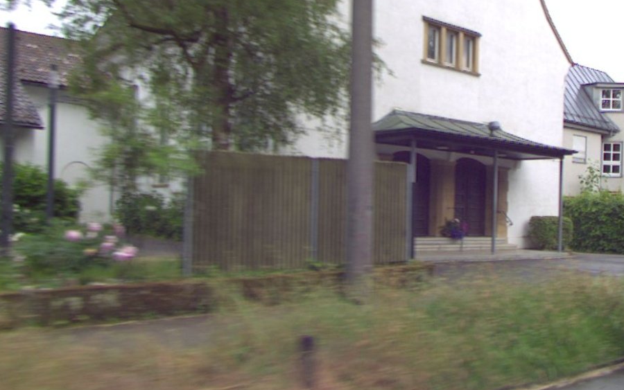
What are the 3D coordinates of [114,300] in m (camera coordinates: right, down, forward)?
(-2.27, 1.18, 8.18)

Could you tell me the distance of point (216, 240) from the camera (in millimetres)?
9338

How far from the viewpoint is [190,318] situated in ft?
27.4

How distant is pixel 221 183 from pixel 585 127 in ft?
89.5

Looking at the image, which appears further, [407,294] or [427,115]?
[427,115]

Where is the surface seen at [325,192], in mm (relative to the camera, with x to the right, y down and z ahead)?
(223, -42, 10422)

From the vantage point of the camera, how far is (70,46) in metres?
10.9

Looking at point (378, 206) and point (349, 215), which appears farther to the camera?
point (378, 206)

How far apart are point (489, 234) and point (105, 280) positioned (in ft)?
50.0

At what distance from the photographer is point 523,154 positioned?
21618mm

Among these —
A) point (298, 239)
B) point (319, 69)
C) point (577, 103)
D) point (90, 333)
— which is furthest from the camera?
point (577, 103)

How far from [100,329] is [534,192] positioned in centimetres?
1776

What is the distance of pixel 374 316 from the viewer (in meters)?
6.77

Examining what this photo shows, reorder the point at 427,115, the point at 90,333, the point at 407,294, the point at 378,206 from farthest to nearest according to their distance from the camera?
the point at 427,115
the point at 378,206
the point at 90,333
the point at 407,294

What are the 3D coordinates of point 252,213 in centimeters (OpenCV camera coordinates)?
(-81, 24, 969)

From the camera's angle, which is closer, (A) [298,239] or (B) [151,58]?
(A) [298,239]

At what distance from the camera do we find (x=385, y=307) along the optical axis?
6.29m

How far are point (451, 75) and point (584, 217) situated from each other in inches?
360

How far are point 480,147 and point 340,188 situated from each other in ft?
31.7

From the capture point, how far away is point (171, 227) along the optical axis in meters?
9.44

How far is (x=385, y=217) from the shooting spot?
1112cm

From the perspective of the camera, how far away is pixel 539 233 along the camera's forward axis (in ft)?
73.2

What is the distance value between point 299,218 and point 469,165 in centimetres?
1214
